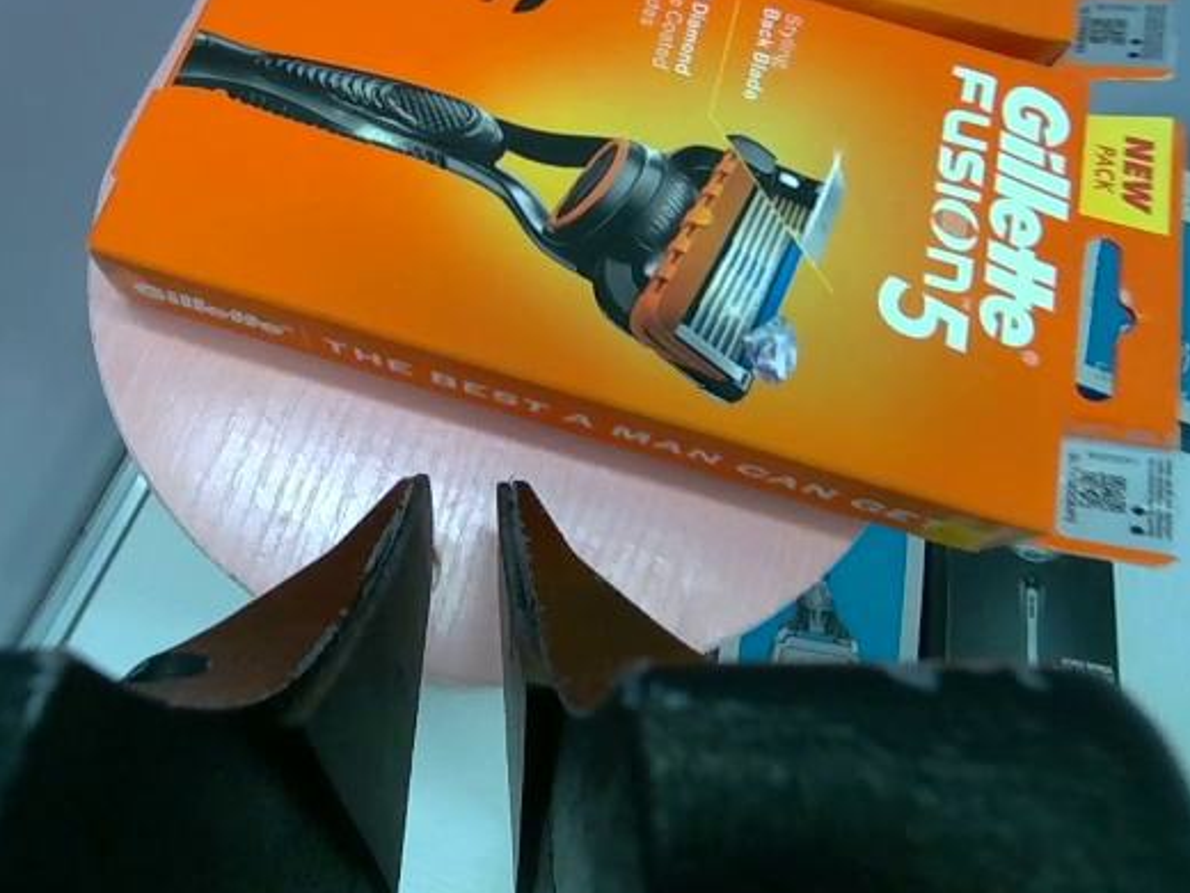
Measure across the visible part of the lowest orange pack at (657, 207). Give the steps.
True span ≈ 19.1 cm
Opposite edges: (171, 68), (1179, 357)
Span in pixels = √((1179 − 171)² + (357 − 68)²) = 1049 px
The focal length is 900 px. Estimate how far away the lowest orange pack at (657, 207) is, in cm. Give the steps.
Distance = focal length × true span ÷ span in pixels = 900 × 19.1 ÷ 1049 = 16.4 cm
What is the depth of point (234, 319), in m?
0.165
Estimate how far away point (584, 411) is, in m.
0.155
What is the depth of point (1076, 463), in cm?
15.5
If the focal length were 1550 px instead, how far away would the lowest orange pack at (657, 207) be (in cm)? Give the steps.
Distance = focal length × true span ÷ span in pixels = 1550 × 19.1 ÷ 1049 = 28.2 cm
